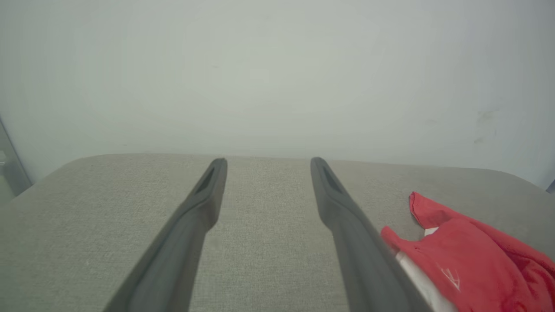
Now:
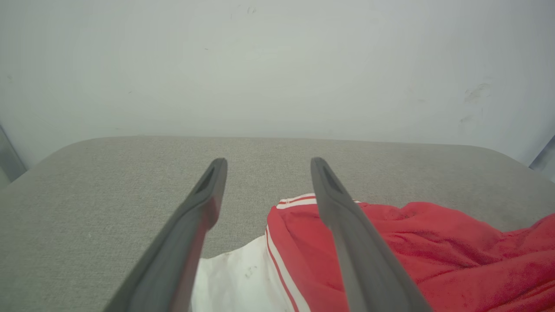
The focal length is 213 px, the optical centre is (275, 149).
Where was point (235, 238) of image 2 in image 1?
[243, 271]
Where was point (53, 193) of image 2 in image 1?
[54, 213]
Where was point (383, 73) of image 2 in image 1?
[394, 94]
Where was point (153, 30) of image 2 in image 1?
[165, 50]
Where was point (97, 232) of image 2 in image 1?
[96, 259]
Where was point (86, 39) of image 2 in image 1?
[99, 56]
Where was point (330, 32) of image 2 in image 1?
[340, 54]
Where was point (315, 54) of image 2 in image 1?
[325, 75]
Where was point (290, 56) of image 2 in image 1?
[300, 77]
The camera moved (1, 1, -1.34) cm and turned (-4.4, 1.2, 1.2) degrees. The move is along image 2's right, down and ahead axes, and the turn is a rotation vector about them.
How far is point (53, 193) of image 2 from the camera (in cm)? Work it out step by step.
In image 1: (54, 213)
Lens distortion: too large to triangulate
Depth by eye ≈ 29.2 cm
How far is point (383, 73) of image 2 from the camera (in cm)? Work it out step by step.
In image 1: (394, 94)
Lens distortion: small
Corrected for the turn = (394, 94) rotated by (4.4, -1.2, -1.2) degrees = (390, 74)
Shift in x = 390 - 383 = 7 px, too small to triangulate
Depth by eye ≈ 59.9 cm
